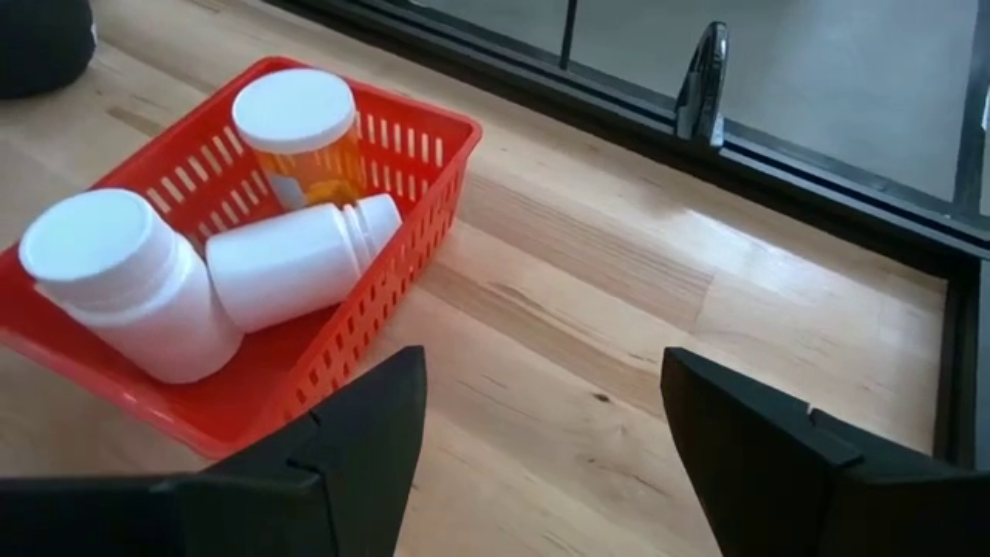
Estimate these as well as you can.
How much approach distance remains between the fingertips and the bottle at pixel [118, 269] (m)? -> Looks like 0.04 m.
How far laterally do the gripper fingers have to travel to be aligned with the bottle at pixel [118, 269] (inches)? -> Roughly 5 in left for the bottle at pixel [118, 269].
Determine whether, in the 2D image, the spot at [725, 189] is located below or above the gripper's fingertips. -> The spot at [725, 189] appears above the gripper's fingertips in the 2D image.
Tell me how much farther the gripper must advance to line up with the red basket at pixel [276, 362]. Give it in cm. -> Approximately 8 cm.
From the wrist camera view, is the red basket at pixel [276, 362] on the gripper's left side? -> yes
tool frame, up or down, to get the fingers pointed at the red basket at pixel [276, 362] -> In the end effector's frame, pointing straight at the red basket at pixel [276, 362] requires the gripper to move down.
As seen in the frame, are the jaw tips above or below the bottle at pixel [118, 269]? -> In the frame, the jaw tips are below the bottle at pixel [118, 269].
